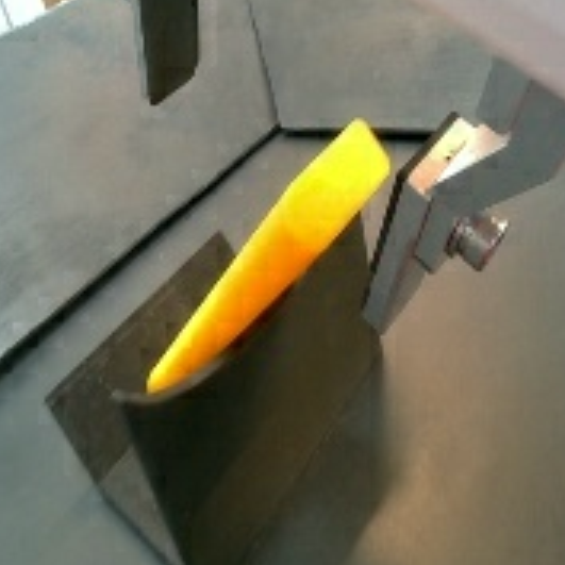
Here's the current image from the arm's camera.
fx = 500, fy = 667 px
[request] Check if the point at (189,49) is closer to camera than the point at (43,509).
[reply] yes
[request] The point at (499,419) is how far from the camera? In cm, please.
[reply] 20.0 centimetres
[request] What is the depth value of the point at (509,499)? In cm, please.
[reply] 17.8 centimetres
[request] Which of these is closer to the viewer: the point at (422,422) or the point at (263,46)?
[reply] the point at (422,422)
[request] From the point at (263,46), how far is the point at (422,422)? In cm, please.
[reply] 38.9 centimetres
[request] What's the z-distance of the point at (62,183) from the camera? In cm, please.
[reply] 38.4 centimetres
